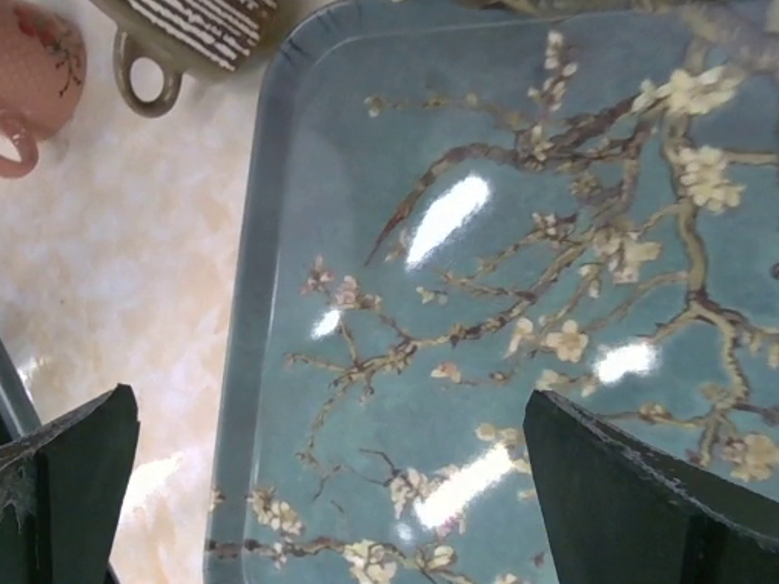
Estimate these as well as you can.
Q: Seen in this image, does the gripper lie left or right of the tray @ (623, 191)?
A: Left.
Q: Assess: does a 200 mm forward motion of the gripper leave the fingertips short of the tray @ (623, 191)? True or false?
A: False.
